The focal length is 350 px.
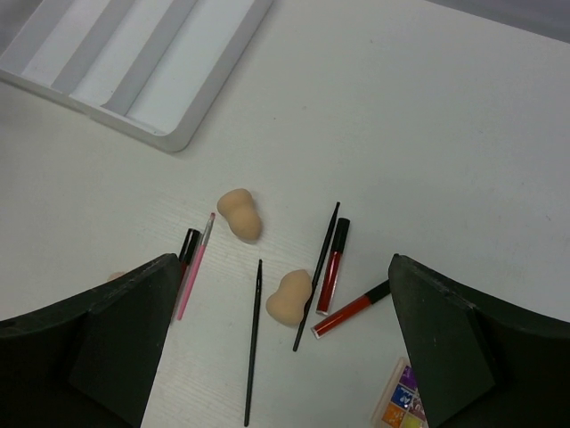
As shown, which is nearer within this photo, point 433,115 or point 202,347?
point 202,347

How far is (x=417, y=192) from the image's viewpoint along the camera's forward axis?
15.33 inches

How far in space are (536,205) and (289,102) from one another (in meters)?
0.301

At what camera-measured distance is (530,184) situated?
1.272ft

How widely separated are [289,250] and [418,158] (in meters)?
0.182

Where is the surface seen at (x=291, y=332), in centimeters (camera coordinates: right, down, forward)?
(1.0, 12.0, 35.4)

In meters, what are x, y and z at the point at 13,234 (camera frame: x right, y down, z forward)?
(-0.302, 0.025, 0.391)

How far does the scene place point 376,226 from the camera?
0.380 meters

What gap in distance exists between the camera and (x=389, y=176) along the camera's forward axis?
15.59 inches

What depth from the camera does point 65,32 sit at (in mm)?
460

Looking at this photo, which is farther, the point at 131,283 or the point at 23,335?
the point at 131,283

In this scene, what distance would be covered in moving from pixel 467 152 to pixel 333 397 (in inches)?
11.94

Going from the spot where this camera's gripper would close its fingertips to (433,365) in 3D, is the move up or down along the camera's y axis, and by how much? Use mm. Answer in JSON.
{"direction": "down", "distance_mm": 25}

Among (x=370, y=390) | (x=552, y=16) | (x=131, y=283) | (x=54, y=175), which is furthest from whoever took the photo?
(x=552, y=16)

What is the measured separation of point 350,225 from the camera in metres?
0.382

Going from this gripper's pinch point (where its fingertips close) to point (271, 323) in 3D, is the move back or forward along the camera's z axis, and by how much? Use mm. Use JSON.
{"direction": "forward", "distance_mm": 207}

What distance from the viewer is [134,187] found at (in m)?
0.402

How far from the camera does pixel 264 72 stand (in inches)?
17.27

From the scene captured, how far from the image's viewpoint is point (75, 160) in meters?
0.413

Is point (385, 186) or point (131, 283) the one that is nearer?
point (131, 283)

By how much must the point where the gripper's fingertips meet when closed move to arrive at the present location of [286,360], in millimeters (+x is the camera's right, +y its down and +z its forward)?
(4, 126, 197)

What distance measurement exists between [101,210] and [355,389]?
1.082 feet

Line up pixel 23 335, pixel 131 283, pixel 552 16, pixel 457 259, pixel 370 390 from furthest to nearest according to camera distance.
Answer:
pixel 552 16 > pixel 457 259 > pixel 370 390 > pixel 131 283 > pixel 23 335

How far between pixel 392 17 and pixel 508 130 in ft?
0.675

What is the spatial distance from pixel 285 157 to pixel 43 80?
0.327 metres

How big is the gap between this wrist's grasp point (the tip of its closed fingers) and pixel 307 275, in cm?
21.0

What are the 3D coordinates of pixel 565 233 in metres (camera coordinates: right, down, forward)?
(0.305, 0.022, 0.371)
